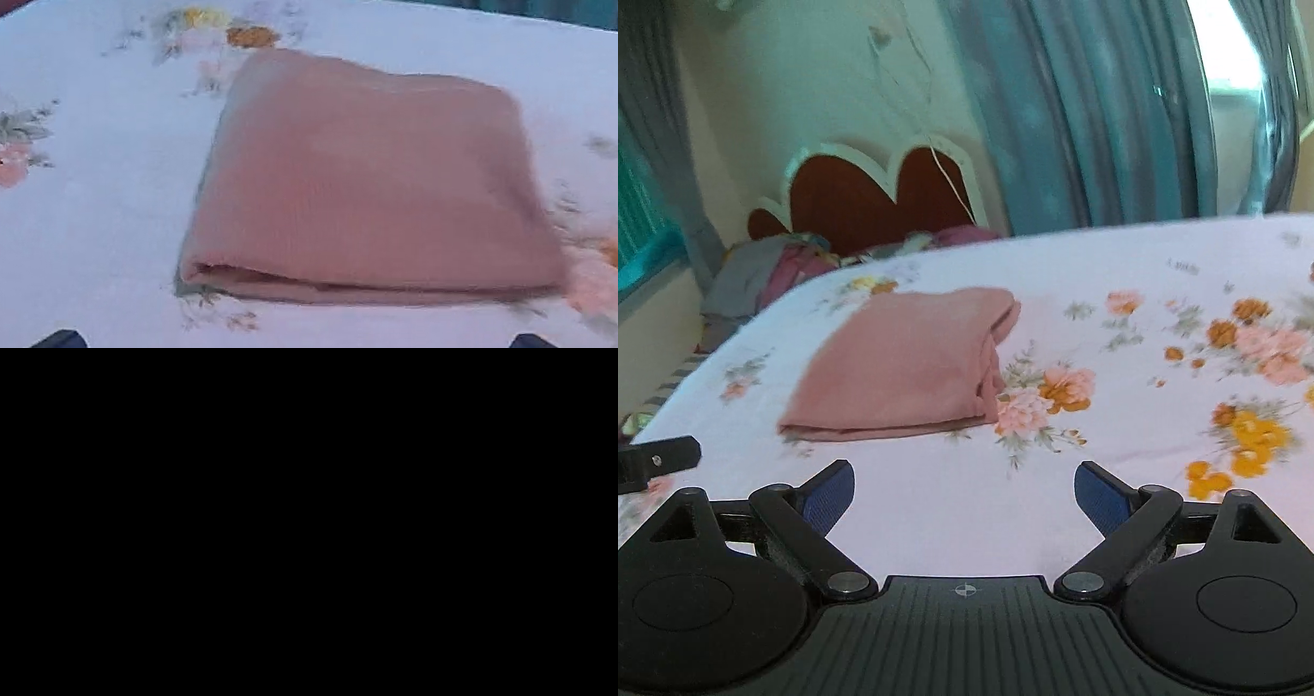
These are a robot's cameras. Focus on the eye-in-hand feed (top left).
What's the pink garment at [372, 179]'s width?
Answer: 22.6cm
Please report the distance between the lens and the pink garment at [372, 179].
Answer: 41.0cm
